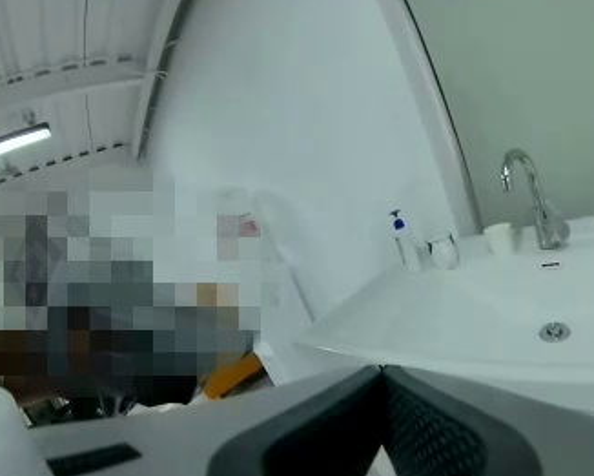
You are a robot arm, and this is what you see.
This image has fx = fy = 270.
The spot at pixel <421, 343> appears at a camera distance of 0.527 m.
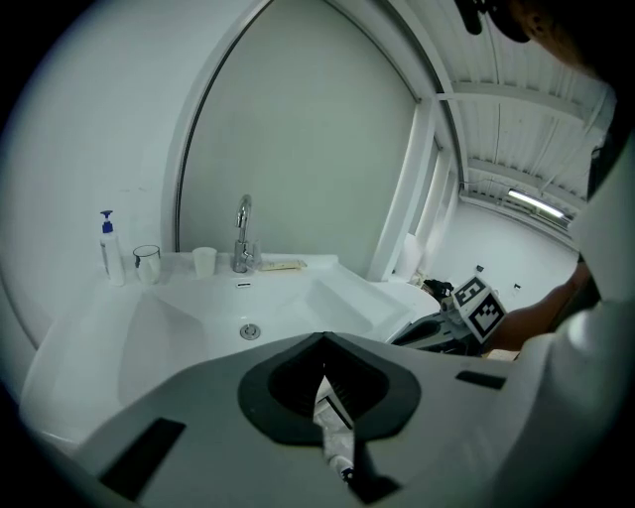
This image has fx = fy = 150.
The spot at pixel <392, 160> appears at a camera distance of 1.128 m.
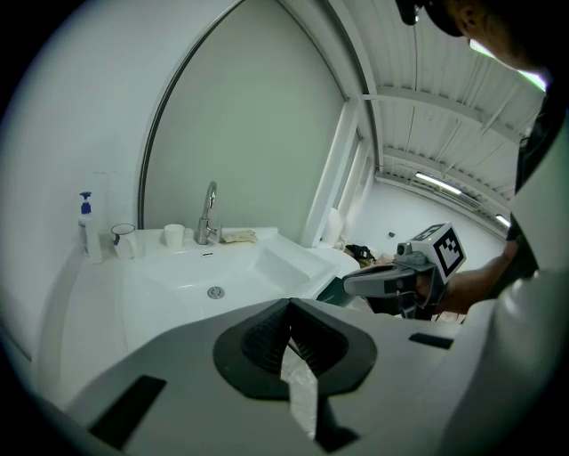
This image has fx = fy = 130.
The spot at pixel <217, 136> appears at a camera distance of 0.572 m.
